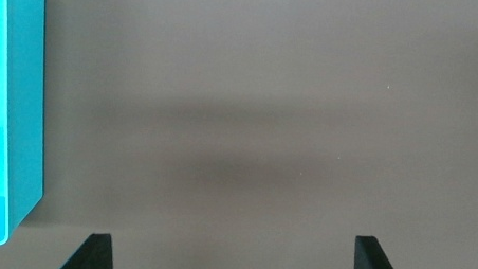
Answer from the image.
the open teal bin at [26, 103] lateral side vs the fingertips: Left.
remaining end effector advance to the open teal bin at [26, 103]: 34.1 centimeters.
